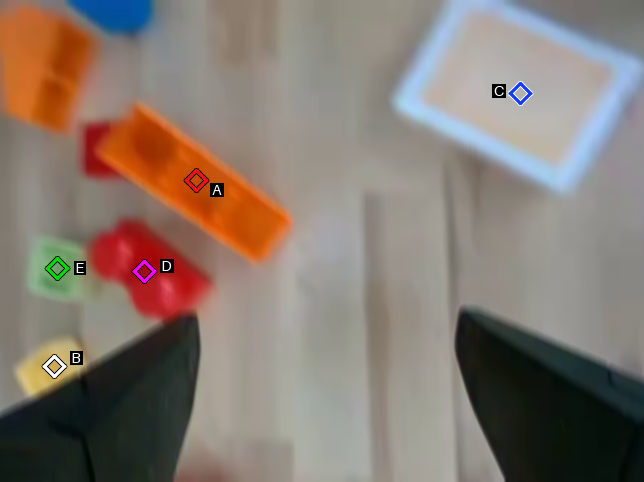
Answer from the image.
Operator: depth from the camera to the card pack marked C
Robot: around 21.9 centimetres
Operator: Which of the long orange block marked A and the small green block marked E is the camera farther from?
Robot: the small green block
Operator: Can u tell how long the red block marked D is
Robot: around 6.2 centimetres
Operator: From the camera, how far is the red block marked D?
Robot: around 24.8 centimetres
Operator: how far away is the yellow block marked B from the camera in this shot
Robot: around 27.5 centimetres
